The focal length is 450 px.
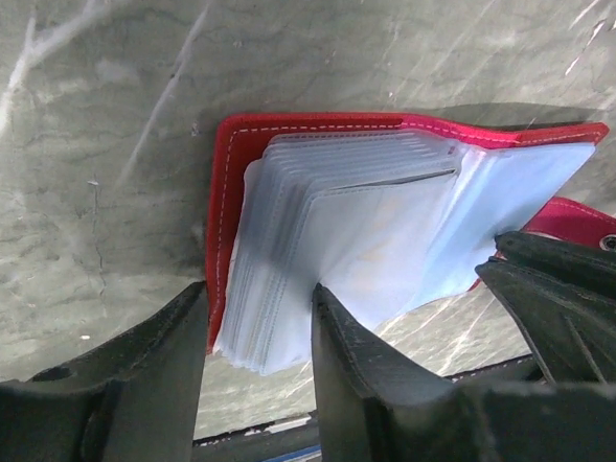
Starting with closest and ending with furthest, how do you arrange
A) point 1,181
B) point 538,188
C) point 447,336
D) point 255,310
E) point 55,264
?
1. point 1,181
2. point 55,264
3. point 255,310
4. point 538,188
5. point 447,336

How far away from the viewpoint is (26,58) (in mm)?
87

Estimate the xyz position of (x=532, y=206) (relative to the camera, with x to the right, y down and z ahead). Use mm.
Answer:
(93, -10, 193)

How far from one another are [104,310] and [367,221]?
0.092 m

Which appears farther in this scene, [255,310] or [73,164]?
[255,310]

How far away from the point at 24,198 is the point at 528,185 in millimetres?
169

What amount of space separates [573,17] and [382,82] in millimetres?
65

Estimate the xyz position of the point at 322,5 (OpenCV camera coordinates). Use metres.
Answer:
(0.003, -0.052, 0.106)

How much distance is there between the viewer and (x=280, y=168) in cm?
11.5

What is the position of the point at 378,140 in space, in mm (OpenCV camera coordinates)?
(20, -27, 136)

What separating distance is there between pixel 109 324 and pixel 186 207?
57mm

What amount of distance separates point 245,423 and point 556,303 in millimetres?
182

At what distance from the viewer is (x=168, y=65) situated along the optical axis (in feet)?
0.329

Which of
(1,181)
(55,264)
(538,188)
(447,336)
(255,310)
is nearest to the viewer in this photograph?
(1,181)

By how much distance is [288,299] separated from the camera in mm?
142

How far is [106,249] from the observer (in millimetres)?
129

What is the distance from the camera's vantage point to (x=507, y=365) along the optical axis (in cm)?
40.8

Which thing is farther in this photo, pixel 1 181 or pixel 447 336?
pixel 447 336

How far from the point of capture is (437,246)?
178 millimetres

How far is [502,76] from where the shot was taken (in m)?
0.148

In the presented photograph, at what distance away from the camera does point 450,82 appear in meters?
0.140

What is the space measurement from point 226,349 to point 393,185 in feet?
0.286

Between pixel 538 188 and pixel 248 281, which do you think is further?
pixel 538 188
